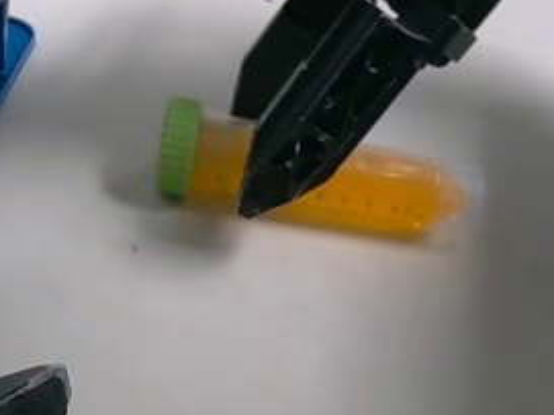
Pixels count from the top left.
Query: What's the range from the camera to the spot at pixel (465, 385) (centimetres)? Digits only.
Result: 23.9
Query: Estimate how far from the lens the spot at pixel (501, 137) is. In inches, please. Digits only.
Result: 15.0
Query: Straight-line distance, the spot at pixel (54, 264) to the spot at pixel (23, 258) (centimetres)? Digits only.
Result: 1.0
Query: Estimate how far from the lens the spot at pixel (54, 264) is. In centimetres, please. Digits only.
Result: 24.8
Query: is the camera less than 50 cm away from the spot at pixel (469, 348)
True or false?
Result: true
